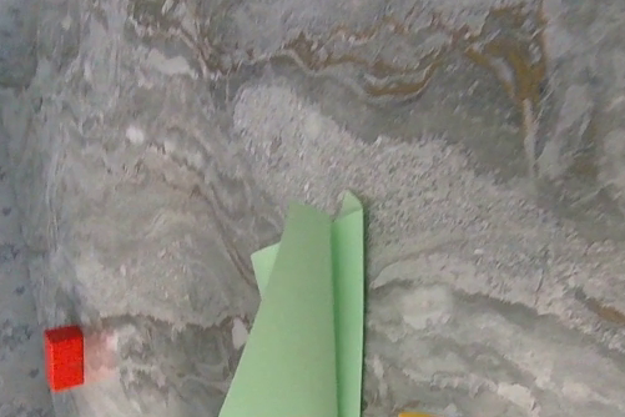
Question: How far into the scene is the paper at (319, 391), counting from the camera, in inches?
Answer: 8 in.

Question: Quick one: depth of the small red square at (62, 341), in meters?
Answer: 0.49 m.

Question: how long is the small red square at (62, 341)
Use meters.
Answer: 0.06 m.

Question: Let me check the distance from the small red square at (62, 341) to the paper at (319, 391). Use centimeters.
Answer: 40 cm.

